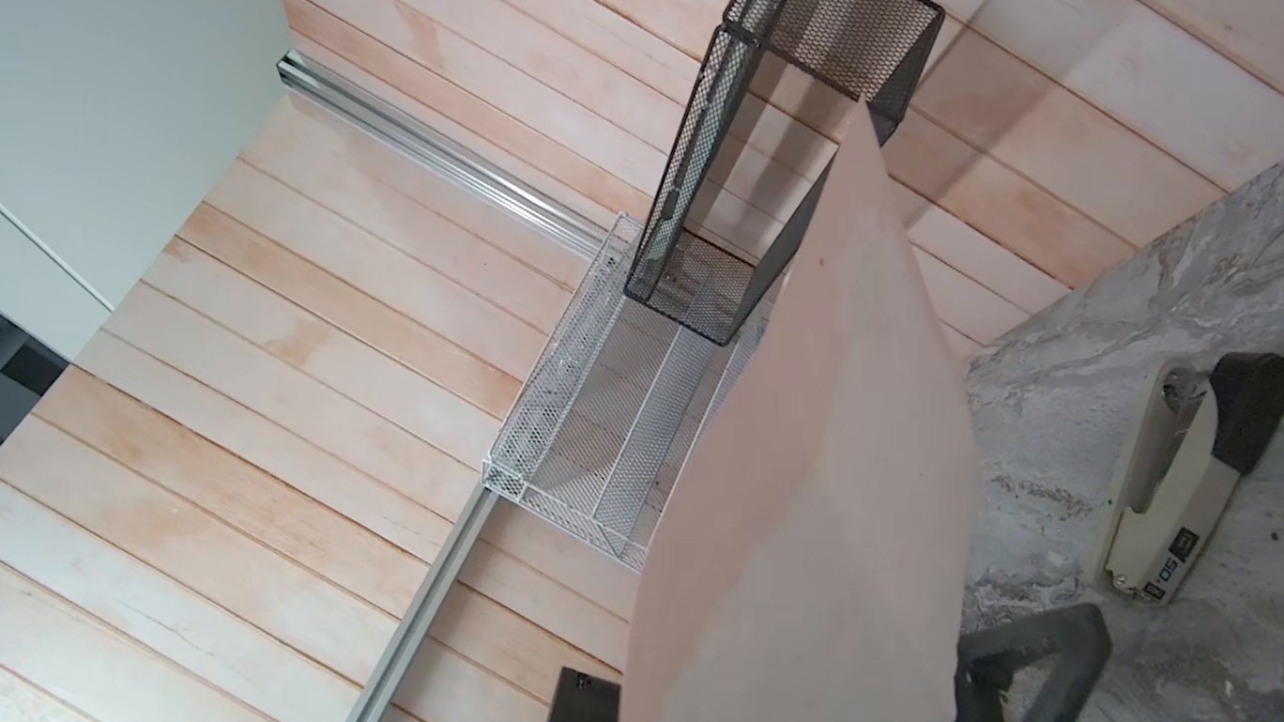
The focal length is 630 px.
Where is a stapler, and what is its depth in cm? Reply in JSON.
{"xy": [1213, 413], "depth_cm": 36.1}
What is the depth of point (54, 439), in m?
0.72
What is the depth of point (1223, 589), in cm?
33.8
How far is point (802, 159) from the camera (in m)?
0.65
